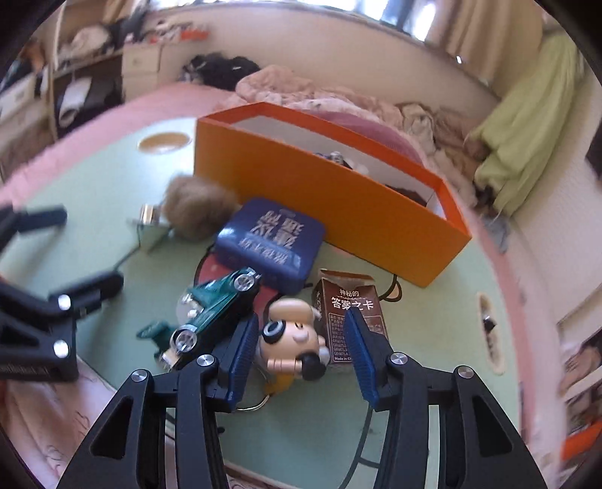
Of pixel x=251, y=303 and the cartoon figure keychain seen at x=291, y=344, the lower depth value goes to the cartoon figure keychain seen at x=291, y=344.
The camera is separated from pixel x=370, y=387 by 7 centimeters.
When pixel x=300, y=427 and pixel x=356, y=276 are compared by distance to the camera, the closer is pixel x=300, y=427.
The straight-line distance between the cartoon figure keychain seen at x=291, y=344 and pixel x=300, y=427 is 5 centimeters.
